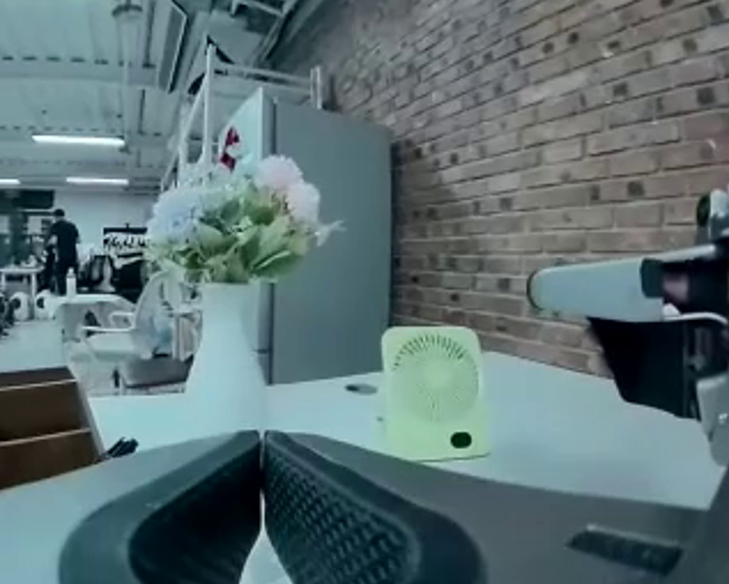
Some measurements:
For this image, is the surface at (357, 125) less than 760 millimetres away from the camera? nope
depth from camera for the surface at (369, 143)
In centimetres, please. 122.6 centimetres
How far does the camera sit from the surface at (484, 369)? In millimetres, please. 799 millimetres
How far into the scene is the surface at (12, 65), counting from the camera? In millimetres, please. 1697 millimetres
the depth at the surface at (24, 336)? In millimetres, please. 2522 millimetres
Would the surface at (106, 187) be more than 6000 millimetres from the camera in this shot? nope
